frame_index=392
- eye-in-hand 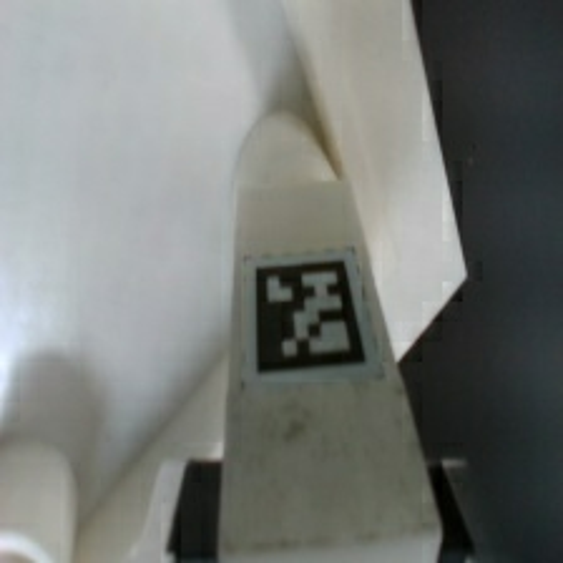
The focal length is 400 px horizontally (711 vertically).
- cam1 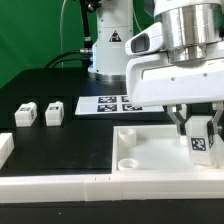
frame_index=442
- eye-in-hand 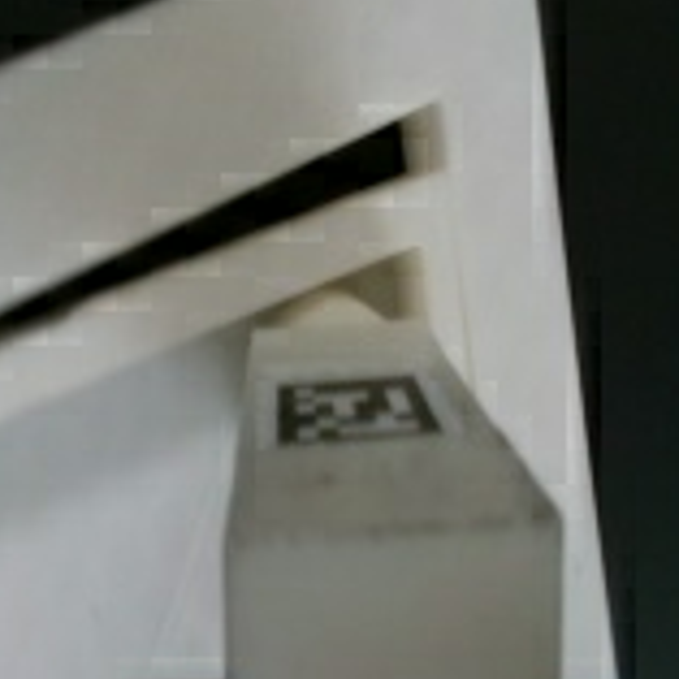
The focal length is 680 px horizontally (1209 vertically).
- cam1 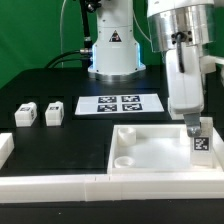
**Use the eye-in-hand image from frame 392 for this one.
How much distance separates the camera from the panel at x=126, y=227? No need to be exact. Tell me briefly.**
Roughly 133 mm from the viewpoint.

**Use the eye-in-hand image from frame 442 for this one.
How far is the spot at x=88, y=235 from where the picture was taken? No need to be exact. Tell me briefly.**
Estimated at 114 mm.

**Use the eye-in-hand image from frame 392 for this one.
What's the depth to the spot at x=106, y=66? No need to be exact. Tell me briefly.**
Roughly 118 mm from the viewpoint.

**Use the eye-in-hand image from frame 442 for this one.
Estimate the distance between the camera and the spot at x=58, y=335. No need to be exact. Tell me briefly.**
Roughly 113 mm.

